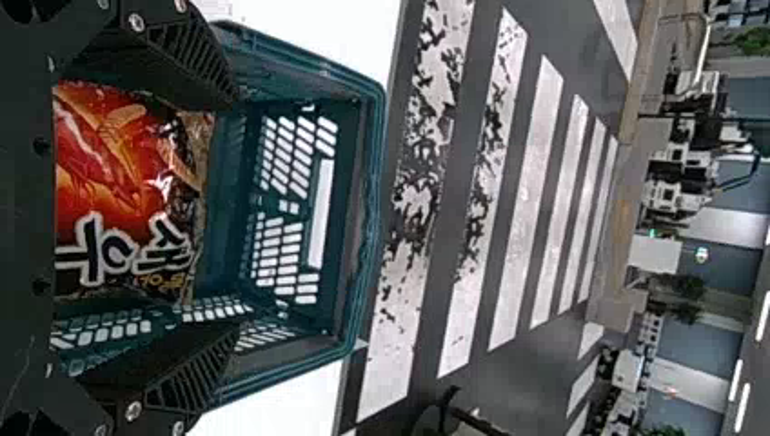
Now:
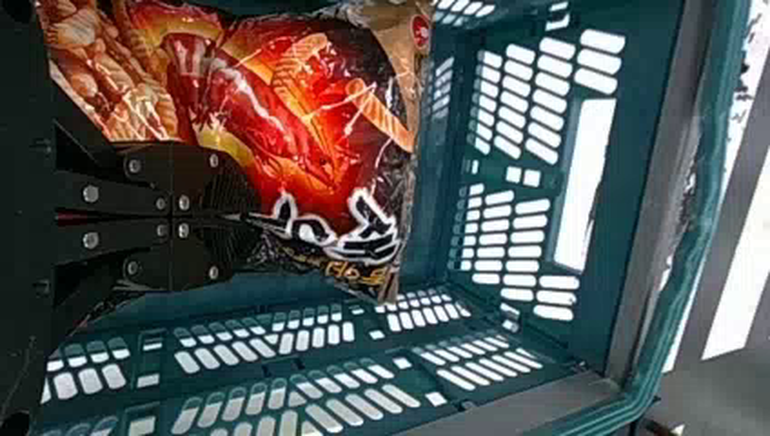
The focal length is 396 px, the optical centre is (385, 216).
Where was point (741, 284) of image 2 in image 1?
[510, 288]
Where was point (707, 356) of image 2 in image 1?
[491, 348]
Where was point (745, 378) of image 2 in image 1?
[516, 361]
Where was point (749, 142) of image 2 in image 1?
[506, 180]
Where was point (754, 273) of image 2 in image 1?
[517, 278]
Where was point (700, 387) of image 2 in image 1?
[488, 374]
